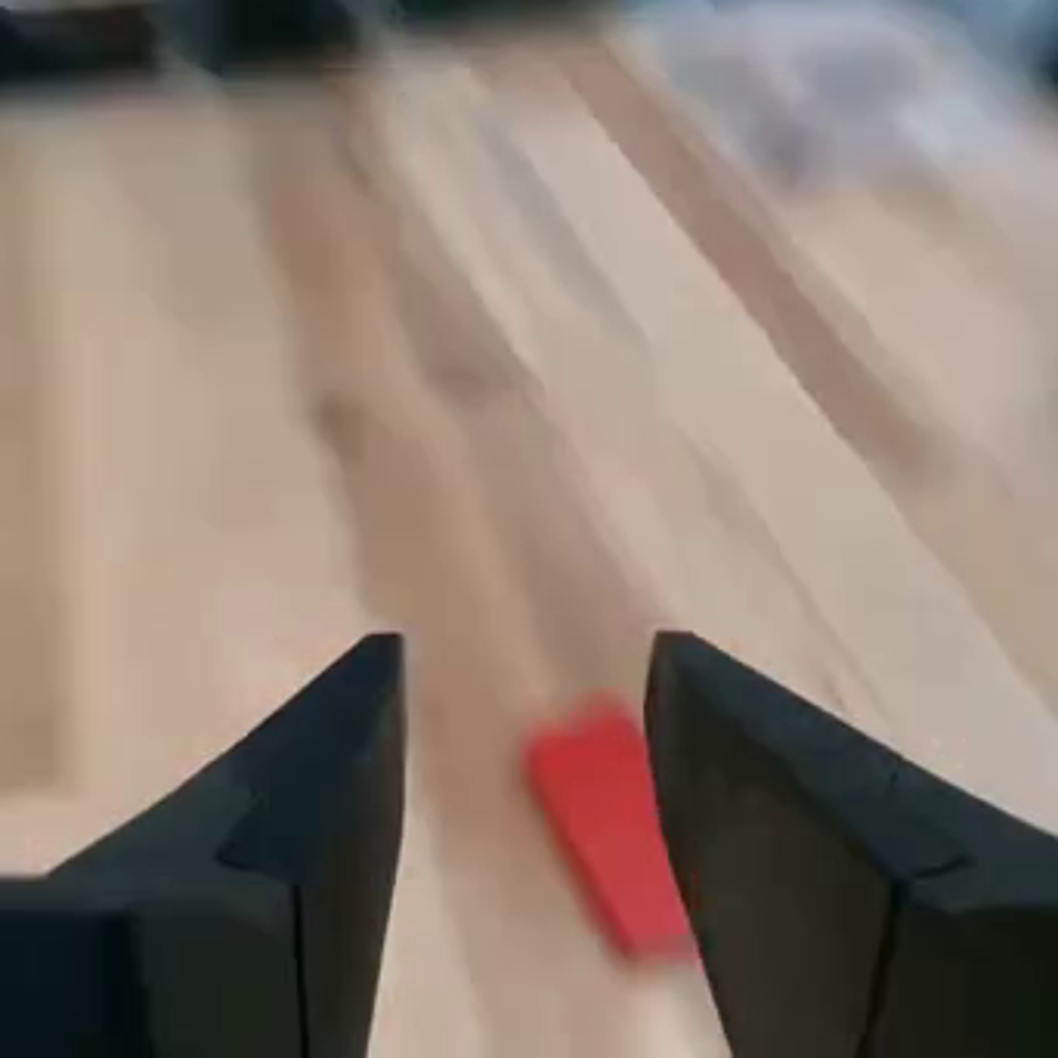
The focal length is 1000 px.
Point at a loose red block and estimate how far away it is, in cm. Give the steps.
Position in the image: (604, 827)
Opposite edges: (574, 712), (632, 959)
Apparent span = √((632 - 574)² + (959 - 712)²) = 254 px
True span ≈ 6.2 cm
Distance from the camera = focal length · true span / apparent span = 1000 · 6.2 / 254 = 24.4 cm
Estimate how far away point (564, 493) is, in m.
0.337
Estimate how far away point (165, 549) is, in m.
0.327
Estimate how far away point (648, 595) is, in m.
0.309
